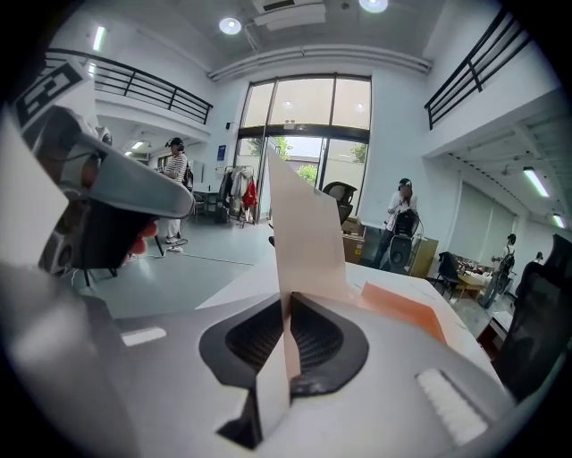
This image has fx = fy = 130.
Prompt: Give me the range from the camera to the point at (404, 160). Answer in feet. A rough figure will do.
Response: Somewhere near 7 feet.

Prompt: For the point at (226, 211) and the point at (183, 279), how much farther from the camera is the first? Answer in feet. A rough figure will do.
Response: Close to 7 feet.

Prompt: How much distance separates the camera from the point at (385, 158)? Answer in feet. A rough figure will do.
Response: Close to 7 feet.

